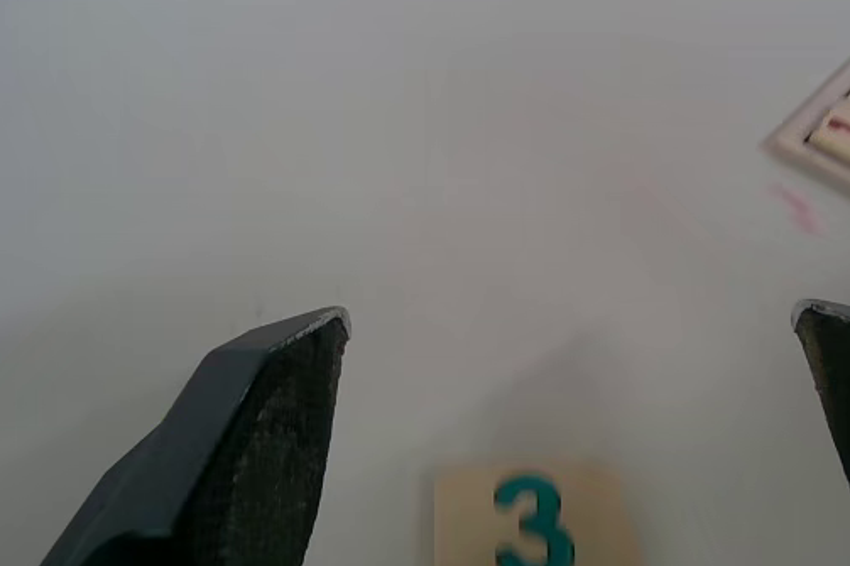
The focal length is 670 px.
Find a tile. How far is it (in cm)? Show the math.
Position in the image: (533, 538)
Opposite edges: (435, 547), (634, 536)
Size in pixels = sqrt((634 - 435)**2 + (547 - 536)**2) = 199 px
Physical size ~ 3.7 cm
Distance = focal length * physical size / size in pixels = 670 * 3.7 / 199 = 12.5 cm
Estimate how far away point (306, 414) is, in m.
0.082
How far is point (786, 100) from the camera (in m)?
0.250
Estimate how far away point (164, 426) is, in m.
0.062
